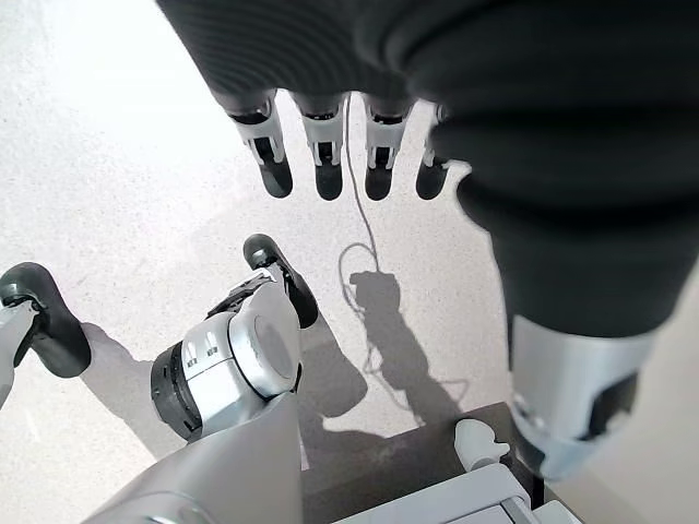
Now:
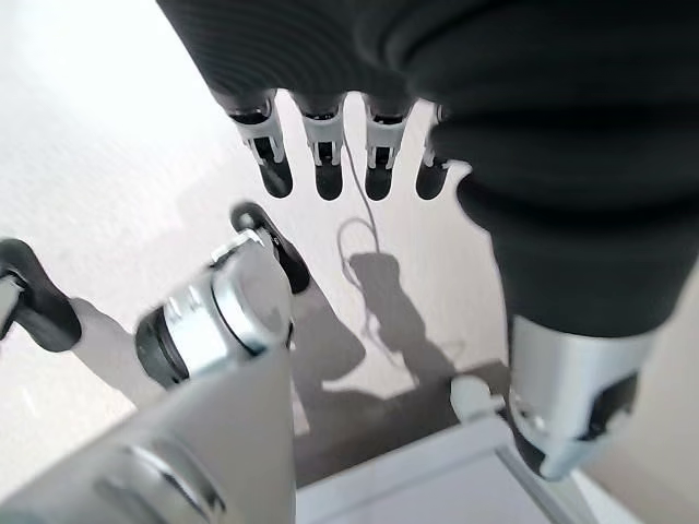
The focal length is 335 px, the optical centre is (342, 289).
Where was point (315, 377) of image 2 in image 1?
[316, 412]
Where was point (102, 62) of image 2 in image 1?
[135, 105]
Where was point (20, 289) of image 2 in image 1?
[35, 314]
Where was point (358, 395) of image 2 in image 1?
[360, 436]
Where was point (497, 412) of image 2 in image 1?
[501, 458]
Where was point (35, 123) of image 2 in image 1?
[67, 157]
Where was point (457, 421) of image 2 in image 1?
[461, 469]
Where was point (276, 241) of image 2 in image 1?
[287, 274]
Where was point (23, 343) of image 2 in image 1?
[33, 367]
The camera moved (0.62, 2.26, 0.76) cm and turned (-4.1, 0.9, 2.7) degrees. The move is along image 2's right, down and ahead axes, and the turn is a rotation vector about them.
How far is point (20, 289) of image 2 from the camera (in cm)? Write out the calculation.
In image 1: (35, 314)
Lens distortion: too large to triangulate
Depth ≈ 52.2 cm
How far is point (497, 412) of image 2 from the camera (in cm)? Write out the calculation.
In image 1: (501, 458)
Lens distortion: small
Corrected for the turn = (501, 458) rotated by (4.1, -0.9, -2.7) degrees = (497, 421)
Parallax in y = 421 − 412 = 9 px, too small to triangulate
Depth ≈ 75.4 cm
